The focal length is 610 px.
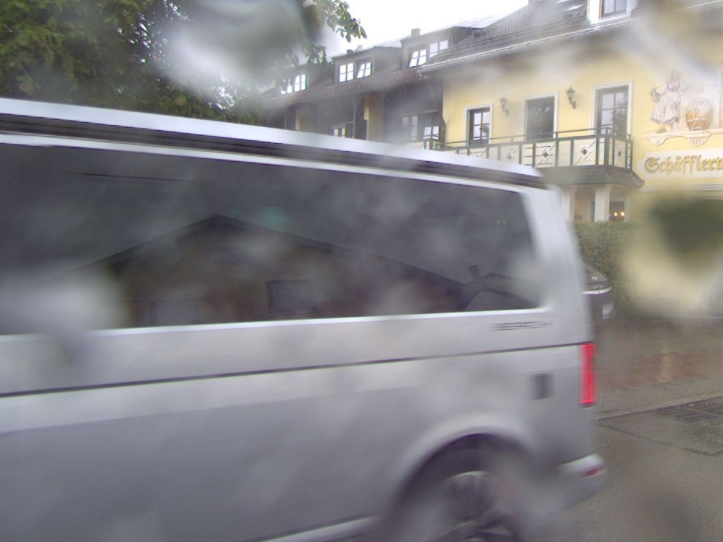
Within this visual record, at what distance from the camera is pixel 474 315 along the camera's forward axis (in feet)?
8.64

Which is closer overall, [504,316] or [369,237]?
[369,237]

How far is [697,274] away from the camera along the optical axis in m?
12.1

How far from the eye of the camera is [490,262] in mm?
2506

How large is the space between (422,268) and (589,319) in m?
0.98

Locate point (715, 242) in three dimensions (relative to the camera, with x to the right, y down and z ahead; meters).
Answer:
(7.67, -0.59, 12.35)

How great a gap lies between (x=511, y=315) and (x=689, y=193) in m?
13.5

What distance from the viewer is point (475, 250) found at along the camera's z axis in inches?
103

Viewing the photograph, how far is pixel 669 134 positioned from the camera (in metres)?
14.2

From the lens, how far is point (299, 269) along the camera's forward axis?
2.32 m

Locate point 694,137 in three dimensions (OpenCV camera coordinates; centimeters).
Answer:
(806, -310, 1381)

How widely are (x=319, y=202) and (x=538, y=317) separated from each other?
1.13m

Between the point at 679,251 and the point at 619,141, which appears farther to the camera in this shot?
the point at 619,141

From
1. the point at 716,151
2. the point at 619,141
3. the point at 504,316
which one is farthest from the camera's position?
the point at 619,141

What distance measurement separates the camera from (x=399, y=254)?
2338 mm

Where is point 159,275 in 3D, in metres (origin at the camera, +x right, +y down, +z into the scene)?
(-0.68, 0.01, 2.23)

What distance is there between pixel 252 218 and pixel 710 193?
46.8 feet

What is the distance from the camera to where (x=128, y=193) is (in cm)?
233

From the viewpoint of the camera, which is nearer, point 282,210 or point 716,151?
point 282,210

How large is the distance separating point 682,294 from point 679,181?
11.1ft

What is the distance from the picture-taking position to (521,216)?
107 inches

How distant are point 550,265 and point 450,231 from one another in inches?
19.4

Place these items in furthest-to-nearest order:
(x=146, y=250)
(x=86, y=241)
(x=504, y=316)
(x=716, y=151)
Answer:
(x=716, y=151) > (x=504, y=316) > (x=146, y=250) > (x=86, y=241)
